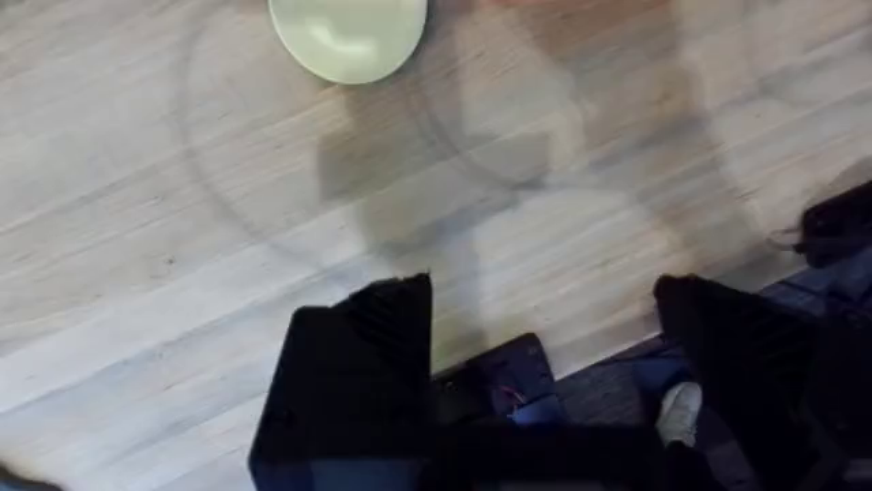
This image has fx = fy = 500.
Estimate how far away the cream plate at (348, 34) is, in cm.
37.5
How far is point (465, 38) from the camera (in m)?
0.395
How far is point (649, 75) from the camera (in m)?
0.428
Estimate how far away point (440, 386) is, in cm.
49.4
